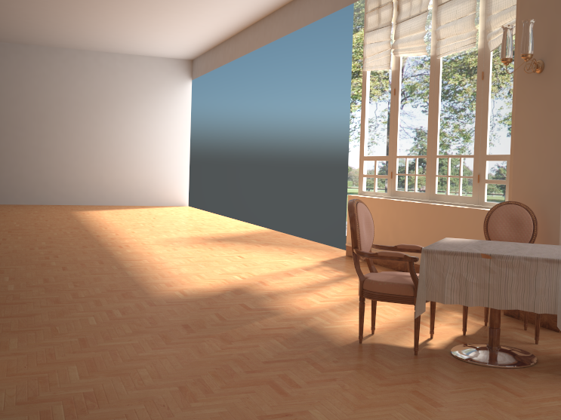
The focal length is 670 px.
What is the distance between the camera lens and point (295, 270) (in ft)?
24.3

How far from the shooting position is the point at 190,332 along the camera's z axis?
4.52 meters

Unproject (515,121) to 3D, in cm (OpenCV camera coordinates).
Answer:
(186, -70, 523)

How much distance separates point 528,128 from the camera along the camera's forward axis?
5.09 meters

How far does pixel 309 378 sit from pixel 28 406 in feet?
4.57

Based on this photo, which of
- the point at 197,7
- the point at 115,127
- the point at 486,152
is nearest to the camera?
the point at 486,152

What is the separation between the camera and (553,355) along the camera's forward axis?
4186 mm

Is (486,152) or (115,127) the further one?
(115,127)

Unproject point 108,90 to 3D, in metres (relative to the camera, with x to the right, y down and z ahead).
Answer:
(-4.48, -3.13, 17.49)

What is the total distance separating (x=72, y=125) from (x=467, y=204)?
513 inches

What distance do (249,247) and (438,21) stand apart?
13.3 ft

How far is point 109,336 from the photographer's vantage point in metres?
4.36

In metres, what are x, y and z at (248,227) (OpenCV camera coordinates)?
(-0.60, 0.32, 12.54)

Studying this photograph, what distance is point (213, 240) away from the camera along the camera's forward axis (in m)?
10.1

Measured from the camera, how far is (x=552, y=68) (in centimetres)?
485

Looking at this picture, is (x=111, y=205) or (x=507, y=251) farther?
(x=111, y=205)

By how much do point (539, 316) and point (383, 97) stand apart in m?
4.36

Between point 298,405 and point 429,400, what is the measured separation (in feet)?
2.16

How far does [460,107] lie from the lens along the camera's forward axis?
674 cm

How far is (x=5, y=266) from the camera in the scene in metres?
7.10

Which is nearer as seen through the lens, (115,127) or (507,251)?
(507,251)

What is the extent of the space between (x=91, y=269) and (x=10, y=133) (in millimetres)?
11077

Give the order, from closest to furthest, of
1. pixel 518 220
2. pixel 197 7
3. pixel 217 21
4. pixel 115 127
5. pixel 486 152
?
pixel 518 220, pixel 486 152, pixel 197 7, pixel 217 21, pixel 115 127
